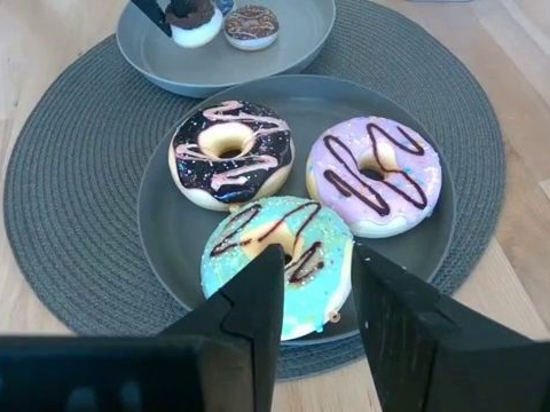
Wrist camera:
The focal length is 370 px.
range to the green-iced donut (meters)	0.173
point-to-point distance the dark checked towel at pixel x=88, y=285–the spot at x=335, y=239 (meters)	no dark checked towel in view
